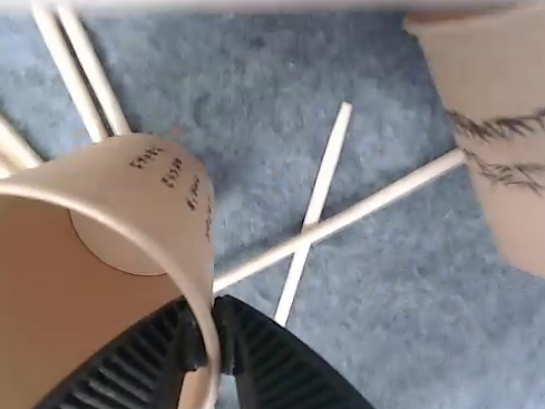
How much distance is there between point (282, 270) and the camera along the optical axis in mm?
219

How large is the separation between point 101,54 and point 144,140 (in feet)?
0.12

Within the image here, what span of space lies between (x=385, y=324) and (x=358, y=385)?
0.119 ft

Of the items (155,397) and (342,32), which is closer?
(155,397)

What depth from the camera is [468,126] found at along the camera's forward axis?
0.534 ft

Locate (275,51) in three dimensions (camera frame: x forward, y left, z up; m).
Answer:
(0.185, -0.001, 0.055)

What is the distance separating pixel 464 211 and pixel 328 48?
0.286ft

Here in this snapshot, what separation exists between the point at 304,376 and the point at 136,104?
0.427 ft

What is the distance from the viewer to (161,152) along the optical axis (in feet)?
0.55

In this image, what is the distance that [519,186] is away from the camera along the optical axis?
0.527 ft

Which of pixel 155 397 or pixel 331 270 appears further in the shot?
pixel 331 270

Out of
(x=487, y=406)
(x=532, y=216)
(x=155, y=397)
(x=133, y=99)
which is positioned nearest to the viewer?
(x=155, y=397)

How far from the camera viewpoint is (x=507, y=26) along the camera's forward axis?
13.0 centimetres

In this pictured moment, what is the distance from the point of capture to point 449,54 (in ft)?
0.49

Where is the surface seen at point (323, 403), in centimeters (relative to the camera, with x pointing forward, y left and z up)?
(9.1, -0.9, -3.7)

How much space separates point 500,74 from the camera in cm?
14.0

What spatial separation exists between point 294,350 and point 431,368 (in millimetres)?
160

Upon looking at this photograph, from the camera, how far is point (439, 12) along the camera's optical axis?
154 millimetres

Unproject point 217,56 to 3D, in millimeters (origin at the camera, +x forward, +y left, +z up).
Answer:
(185, 20, 54)

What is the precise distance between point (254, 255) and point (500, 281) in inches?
4.28

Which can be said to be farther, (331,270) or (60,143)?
(331,270)

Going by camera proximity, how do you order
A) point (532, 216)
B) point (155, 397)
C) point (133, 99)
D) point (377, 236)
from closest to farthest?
point (155, 397), point (532, 216), point (133, 99), point (377, 236)

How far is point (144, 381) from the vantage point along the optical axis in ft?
0.31
